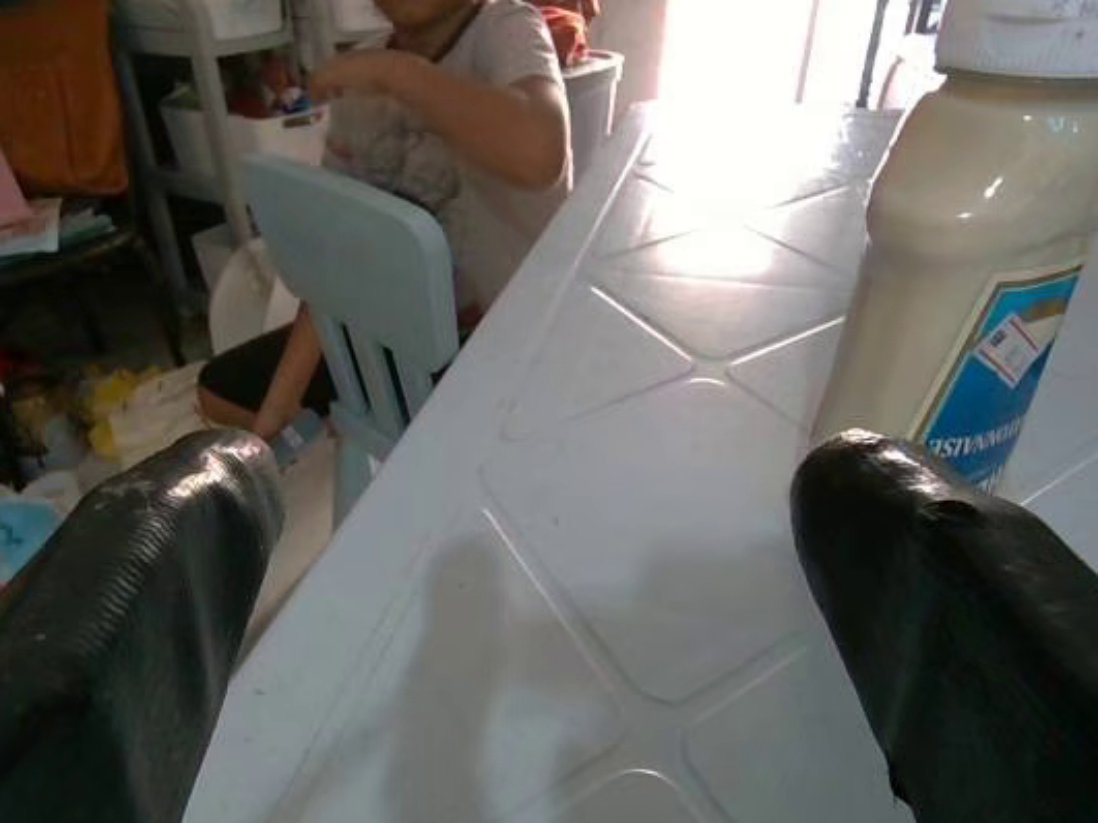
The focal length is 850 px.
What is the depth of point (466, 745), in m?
0.18
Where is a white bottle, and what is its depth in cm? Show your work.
Position in the image: (1005, 166)
Opposite edges: (885, 162), (1089, 242)
Span in pixels = sqrt((1089 - 885)**2 + (242 - 162)**2) = 219 px
Real span ~ 4.6 cm
Depth = focal length * real span / span in pixels = 850 * 4.6 / 219 = 17.9 cm
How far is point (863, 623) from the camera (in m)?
0.09
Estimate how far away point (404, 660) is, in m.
0.20
